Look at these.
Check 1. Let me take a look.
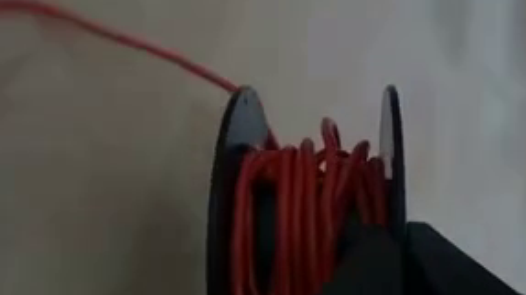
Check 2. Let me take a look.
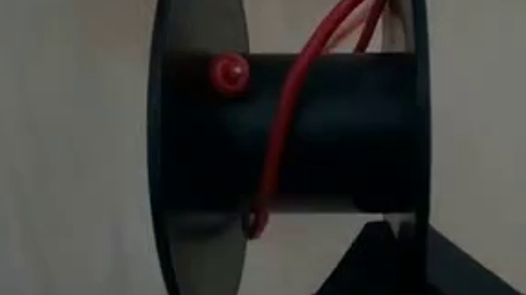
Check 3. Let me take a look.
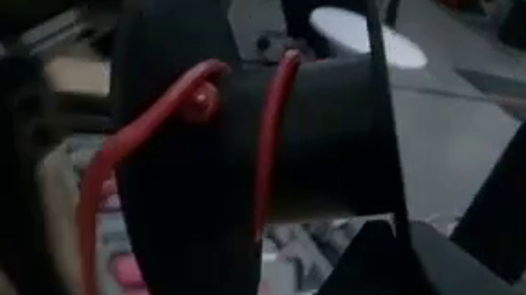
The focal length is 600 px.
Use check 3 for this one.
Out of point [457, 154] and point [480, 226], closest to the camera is point [480, 226].
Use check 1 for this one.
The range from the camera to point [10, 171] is 13.8 cm.
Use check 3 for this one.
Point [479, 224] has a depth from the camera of 97.4 cm.
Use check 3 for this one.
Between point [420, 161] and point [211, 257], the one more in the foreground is point [211, 257].
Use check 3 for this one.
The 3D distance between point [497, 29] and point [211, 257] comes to 561.4 cm.
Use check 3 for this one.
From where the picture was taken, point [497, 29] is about 518.5 cm away.
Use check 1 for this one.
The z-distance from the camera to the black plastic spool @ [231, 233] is 12.4 cm.
